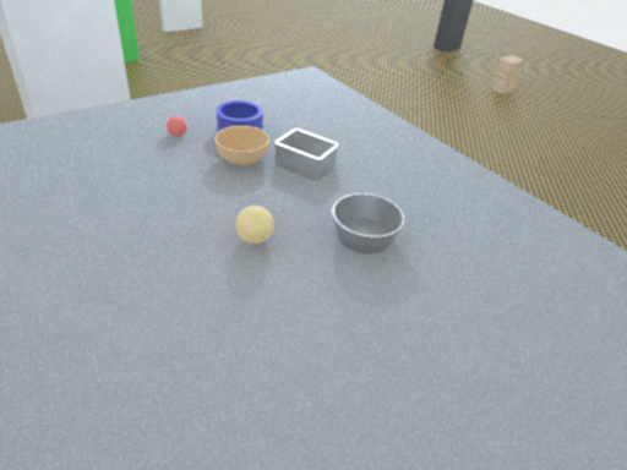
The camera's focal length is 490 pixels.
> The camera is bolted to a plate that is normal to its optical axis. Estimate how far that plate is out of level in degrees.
About 51°.
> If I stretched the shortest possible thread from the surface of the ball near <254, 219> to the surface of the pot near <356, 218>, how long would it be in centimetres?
About 9 centimeters.
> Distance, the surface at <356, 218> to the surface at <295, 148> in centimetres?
About 24 centimeters.
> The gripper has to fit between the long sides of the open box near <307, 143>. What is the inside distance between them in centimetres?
About 7 centimeters.
